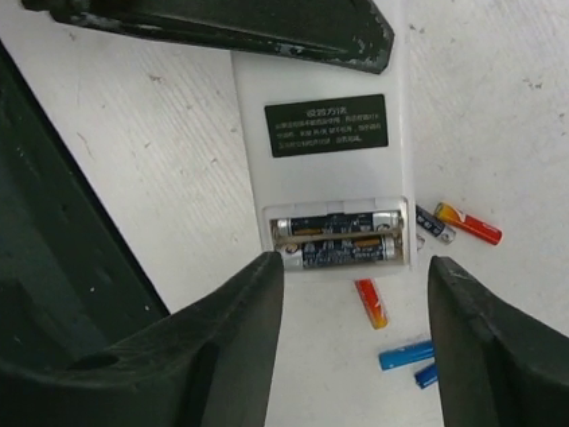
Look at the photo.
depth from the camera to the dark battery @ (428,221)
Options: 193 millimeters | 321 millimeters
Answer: 321 millimeters
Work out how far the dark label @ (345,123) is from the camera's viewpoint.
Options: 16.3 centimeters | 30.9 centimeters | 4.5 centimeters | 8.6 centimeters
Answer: 16.3 centimeters
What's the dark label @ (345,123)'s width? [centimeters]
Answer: 1.6 centimeters.
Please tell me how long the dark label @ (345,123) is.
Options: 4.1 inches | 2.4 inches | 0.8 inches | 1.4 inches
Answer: 1.4 inches
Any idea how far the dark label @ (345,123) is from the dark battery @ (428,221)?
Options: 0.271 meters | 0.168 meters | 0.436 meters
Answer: 0.168 meters
